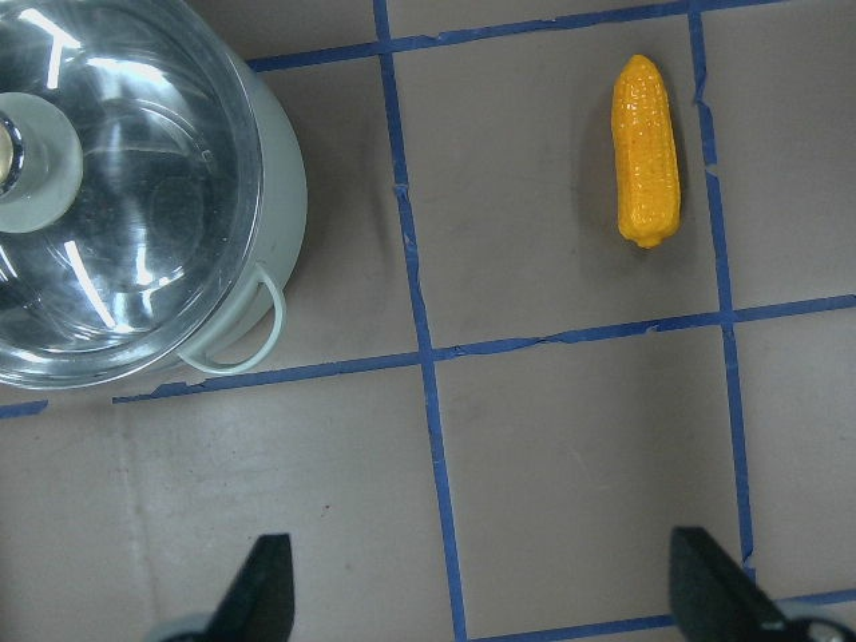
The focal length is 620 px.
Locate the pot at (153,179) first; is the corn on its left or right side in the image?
right

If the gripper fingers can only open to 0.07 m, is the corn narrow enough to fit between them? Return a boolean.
true

